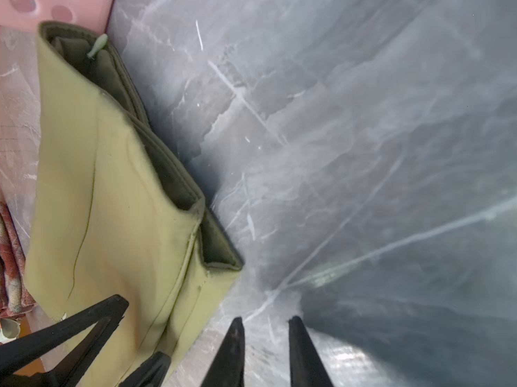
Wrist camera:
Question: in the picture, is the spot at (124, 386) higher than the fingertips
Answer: no

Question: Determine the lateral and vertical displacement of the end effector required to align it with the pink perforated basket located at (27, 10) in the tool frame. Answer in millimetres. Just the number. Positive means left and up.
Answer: [116, 112]

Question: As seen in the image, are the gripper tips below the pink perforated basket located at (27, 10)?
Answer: yes

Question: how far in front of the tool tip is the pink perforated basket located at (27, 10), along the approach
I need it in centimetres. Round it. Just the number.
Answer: 8

